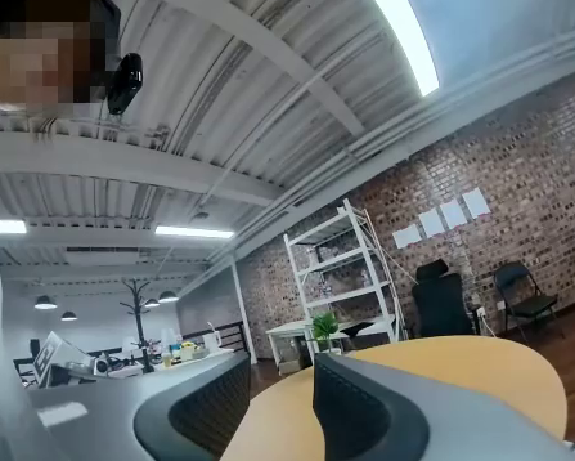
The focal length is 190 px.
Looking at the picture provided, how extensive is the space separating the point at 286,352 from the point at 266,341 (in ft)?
3.005

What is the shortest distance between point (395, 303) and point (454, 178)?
5.340ft

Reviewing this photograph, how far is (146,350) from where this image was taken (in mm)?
1508

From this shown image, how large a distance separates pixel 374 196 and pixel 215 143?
2107 millimetres

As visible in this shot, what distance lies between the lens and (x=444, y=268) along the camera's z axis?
1674 mm

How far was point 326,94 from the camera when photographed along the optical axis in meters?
1.650

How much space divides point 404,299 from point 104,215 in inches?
175.89

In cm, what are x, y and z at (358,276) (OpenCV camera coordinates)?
(98.0, 61.1, 253.4)

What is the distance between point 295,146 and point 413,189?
1.603m

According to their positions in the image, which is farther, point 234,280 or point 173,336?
point 234,280

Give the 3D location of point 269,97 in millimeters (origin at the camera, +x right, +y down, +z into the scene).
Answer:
(-170, -1343, 1799)

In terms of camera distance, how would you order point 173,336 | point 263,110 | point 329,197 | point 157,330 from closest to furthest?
point 173,336 → point 263,110 → point 329,197 → point 157,330

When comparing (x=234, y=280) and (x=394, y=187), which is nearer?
(x=394, y=187)

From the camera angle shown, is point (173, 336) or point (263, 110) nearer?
point (173, 336)

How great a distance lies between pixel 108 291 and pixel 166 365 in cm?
464.1

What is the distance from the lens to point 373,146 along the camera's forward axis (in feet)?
7.344

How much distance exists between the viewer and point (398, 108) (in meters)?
2.212

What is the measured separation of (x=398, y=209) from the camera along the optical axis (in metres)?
2.290

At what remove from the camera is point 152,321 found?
4.204 m

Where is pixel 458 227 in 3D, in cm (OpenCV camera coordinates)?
(189.5, -10.0, 177.7)

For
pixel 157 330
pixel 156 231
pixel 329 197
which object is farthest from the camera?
pixel 157 330

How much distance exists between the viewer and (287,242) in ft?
8.589

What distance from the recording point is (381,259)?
229.1 cm
